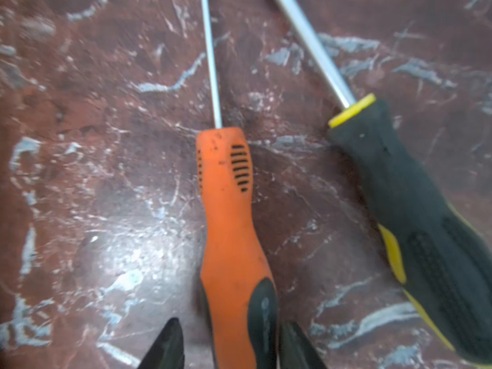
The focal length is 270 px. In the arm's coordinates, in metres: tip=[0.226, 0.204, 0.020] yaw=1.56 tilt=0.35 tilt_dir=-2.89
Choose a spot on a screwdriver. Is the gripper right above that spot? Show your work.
Screwdriver: at (442, 263)
Where the gripper would land: (231, 335)
Error right in the picture ≈ 0.060 m
Error up in the picture ≈ 0.033 m
Picture right, in the arm's axes = (cos(yaw), sin(yaw)) = (cos(1.56), sin(1.56)) = (0.011, 1.000)
Picture up, in the arm's axes = (-sin(yaw), cos(yaw)) = (-1.000, 0.011)
Move = error right * picture right + error up * picture up = 0.060 * (0.011, 1.000) + 0.033 * (-1.000, 0.011) = (-0.032, 0.060) m
Goal = tip + move = (0.226, 0.204) + (-0.032, 0.060) = (0.194, 0.264) m
Length of the move = sqrt((-0.032)^2 + 0.060^2) = 0.068 m
Lined up (within 0.02 m)? 0.068 >= 0.02, so no
